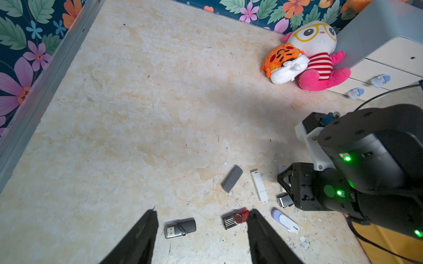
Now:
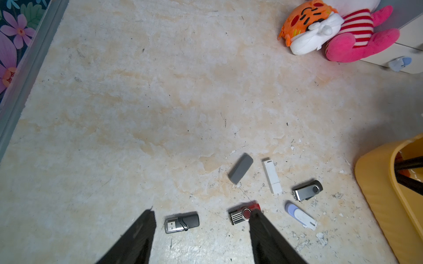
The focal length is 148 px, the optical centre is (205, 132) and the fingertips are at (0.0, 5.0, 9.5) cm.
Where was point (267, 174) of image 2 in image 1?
[255, 183]
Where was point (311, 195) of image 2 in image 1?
[293, 202]
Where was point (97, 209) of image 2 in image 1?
[102, 217]
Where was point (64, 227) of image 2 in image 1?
[68, 234]
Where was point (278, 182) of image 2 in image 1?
[264, 191]
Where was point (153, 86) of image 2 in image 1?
[156, 106]
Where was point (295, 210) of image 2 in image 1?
[280, 215]
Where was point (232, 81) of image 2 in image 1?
[223, 103]
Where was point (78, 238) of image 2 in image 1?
[82, 244]
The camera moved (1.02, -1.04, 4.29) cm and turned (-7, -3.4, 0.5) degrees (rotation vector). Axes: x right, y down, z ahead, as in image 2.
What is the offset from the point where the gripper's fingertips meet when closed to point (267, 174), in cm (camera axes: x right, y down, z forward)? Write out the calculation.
Match in image 1: (255, 183)
Lens distortion: small, but non-square pixels can throw off triangulation
Depth by eye ≈ 26.8 cm
Right of the camera ≈ 11.2 cm
Down from the camera ≈ 7.1 cm
From the fingertips = (right, down, depth) - fingertips = (11.2, 7.1, 26.8) - (0.0, 5.0, 9.5) = (11.2, 2.1, 17.3) cm
Between the fingers? no
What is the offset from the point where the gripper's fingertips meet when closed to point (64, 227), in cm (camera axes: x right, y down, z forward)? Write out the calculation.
Match in image 1: (68, 234)
Lens distortion: small
With the camera's turn undone = (68, 234) rotated by (7, 3.4, -0.5) degrees = (93, 206)
Shift in x = 93 - 64 = 29 px
Pixels from centre = 93 - 205 = -112 px
Depth = (focal length * move right - pixels from centre * move ahead) / shift = (148 * 1.02 - (-112) * 4.29) / 29 = (150.96 - (-480.48)) / 29 = 631.44 / 29 = 21.8 cm
Right of the camera ≈ -20.9 cm
Down from the camera ≈ 13.2 cm
From the fingertips = (right, down, depth) - fingertips = (-20.9, 13.2, 21.8) - (0.0, 5.0, 9.5) = (-20.9, 8.2, 12.3) cm
Between the fingers? no
